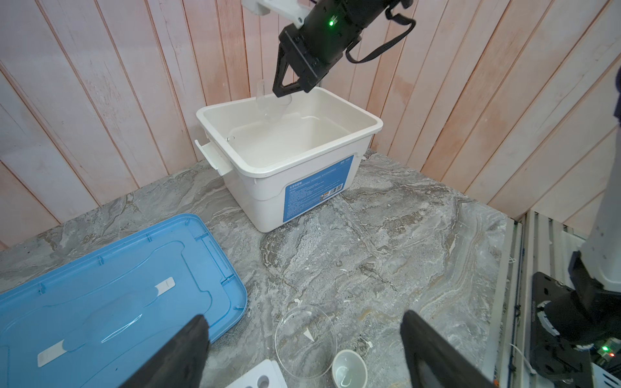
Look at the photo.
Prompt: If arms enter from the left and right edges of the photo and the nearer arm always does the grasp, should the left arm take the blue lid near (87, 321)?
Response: yes

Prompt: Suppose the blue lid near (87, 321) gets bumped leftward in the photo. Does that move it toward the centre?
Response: no

